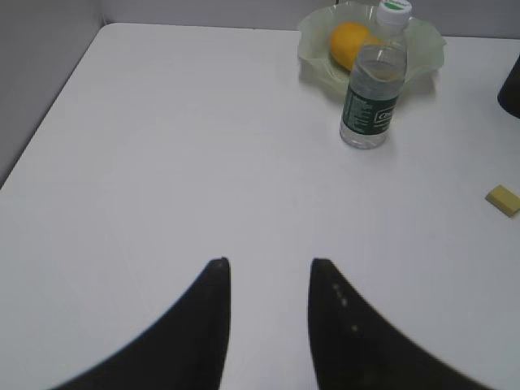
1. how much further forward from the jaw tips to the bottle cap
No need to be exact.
Along the gripper's pointing direction, the bottle cap lies ahead of the fingertips by 31 centimeters.
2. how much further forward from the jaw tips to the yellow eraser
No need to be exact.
Along the gripper's pointing direction, the yellow eraser lies ahead of the fingertips by 30 centimeters.
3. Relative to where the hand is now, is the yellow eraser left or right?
Horizontally, the yellow eraser is offset from the gripper to the right.
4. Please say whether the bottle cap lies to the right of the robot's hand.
Yes.
